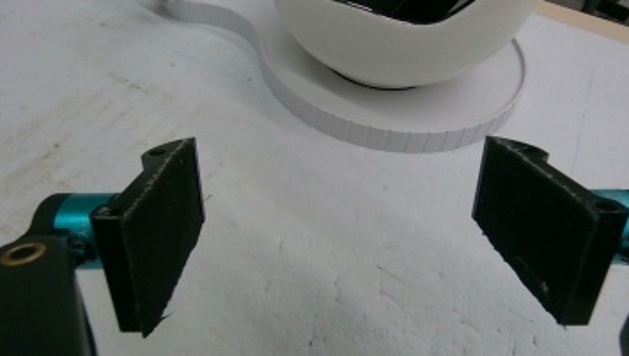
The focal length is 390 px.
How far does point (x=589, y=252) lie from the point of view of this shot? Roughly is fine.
Approximately 7 centimeters
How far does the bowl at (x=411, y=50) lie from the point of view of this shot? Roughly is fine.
Approximately 16 centimeters
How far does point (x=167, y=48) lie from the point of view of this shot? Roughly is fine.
Approximately 25 centimeters
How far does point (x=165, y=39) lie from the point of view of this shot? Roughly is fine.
Approximately 25 centimeters
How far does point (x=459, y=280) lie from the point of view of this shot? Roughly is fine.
Approximately 16 centimeters
